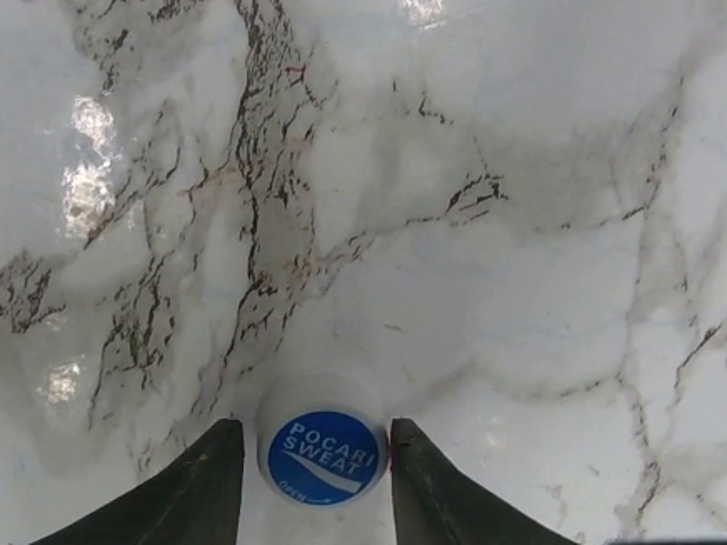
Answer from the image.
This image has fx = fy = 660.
jaw tip to the blue cap distance = 8 mm
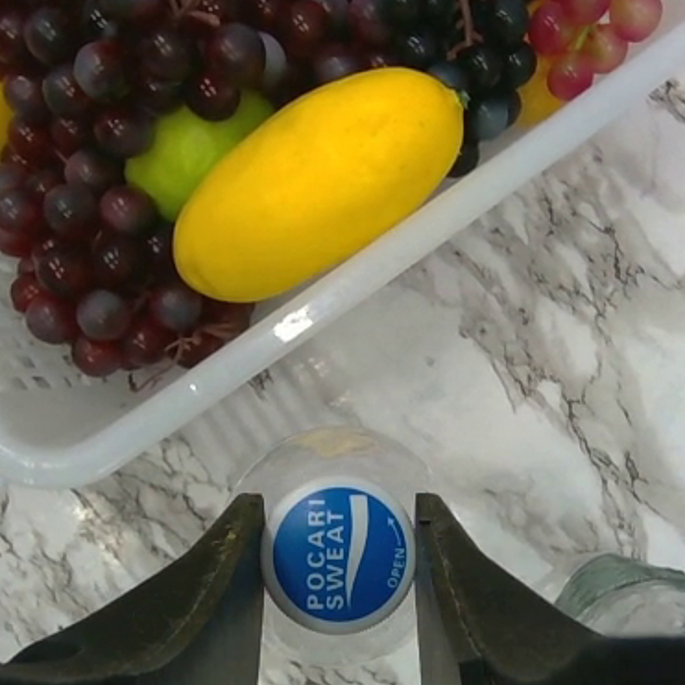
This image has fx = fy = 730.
jaw tip to the white fruit basket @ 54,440 distance = 147 mm
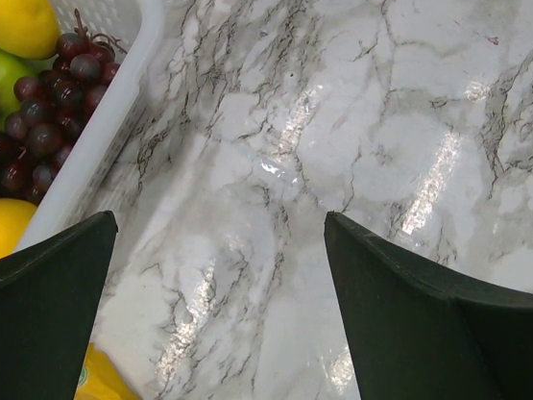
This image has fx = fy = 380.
jaw tip to the yellow packet @ 102,381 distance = 191 mm
